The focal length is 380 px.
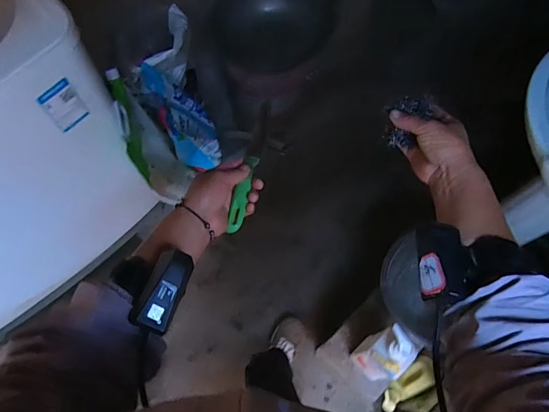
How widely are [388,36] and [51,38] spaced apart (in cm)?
114.0

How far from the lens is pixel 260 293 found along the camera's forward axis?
1290 millimetres

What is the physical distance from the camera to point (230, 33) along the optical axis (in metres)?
1.234

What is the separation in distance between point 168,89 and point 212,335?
78.2 cm

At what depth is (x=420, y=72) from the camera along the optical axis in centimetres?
138.2

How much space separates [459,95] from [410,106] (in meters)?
1.008

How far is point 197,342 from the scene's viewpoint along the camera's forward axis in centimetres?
124.1

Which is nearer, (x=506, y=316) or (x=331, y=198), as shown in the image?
(x=506, y=316)

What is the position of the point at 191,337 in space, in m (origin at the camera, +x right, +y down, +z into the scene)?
(-0.275, 0.434, 1.246)

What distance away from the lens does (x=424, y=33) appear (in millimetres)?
1331

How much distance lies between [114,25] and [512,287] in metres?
1.092

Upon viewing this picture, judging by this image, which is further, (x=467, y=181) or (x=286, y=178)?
(x=286, y=178)

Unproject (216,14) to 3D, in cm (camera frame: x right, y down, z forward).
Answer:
(-18.4, -60.2, 119.0)

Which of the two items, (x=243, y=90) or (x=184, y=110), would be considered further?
(x=243, y=90)

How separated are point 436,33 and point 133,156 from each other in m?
1.086

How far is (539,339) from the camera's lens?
28.3 centimetres

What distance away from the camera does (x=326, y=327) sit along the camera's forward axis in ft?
3.931

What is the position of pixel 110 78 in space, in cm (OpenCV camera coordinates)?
(-36.4, -28.3, 82.7)

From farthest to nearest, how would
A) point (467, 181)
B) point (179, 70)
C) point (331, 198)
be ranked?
point (331, 198) → point (179, 70) → point (467, 181)

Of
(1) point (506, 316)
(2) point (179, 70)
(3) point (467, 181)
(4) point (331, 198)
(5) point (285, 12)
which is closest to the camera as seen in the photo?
(1) point (506, 316)

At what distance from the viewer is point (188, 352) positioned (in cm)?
122.6

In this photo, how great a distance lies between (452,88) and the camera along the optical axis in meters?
1.342

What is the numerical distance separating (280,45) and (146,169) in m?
0.657
